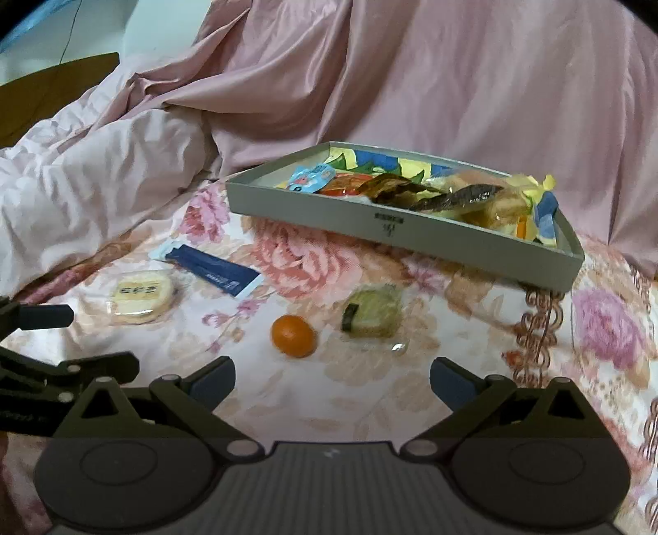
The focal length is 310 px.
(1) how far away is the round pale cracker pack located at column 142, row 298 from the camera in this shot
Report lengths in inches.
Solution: About 10.4 inches
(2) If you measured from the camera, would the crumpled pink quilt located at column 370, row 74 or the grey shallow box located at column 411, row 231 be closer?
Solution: The grey shallow box
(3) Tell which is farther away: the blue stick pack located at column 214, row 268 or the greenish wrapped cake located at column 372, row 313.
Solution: The blue stick pack
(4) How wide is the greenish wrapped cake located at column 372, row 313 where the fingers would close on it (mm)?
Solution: About 49 millimeters
